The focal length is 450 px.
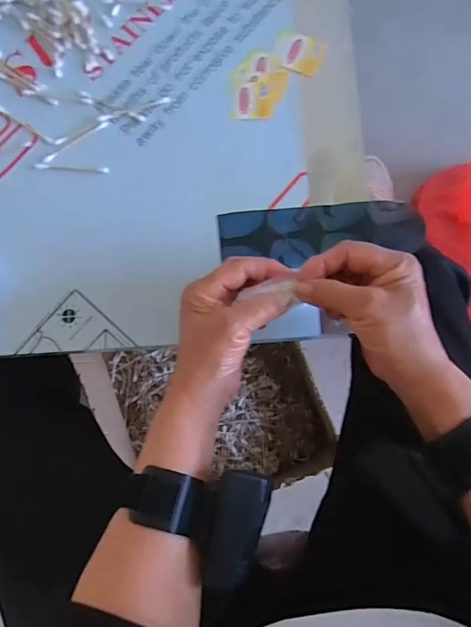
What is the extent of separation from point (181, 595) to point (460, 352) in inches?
11.19

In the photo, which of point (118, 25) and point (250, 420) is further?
point (250, 420)

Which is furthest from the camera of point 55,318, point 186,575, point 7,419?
point 7,419

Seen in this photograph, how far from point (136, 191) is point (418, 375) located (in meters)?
0.317

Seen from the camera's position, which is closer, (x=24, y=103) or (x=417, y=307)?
(x=417, y=307)

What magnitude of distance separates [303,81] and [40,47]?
273 millimetres

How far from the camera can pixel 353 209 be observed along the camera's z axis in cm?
42.5

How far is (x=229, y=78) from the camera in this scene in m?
0.453

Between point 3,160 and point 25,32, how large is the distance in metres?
0.138

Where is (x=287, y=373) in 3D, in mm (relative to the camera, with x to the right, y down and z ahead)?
(97, 112, 831)

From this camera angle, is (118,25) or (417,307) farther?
(118,25)

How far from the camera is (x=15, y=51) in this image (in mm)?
464

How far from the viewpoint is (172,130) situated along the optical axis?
0.450 metres

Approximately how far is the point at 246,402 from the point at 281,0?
0.566 meters

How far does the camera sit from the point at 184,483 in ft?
0.951

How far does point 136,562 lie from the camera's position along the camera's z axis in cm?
26.8

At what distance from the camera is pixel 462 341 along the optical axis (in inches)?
15.13

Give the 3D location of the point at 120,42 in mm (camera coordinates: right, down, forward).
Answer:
(-119, -280, 461)

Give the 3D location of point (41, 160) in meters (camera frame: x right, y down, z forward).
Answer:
(-0.194, -0.153, 0.446)

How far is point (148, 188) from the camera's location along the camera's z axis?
1.485 ft

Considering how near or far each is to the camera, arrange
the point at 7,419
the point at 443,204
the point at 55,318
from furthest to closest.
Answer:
the point at 443,204 > the point at 7,419 > the point at 55,318

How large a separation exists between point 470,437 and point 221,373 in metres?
0.166

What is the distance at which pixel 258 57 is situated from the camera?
0.454 metres
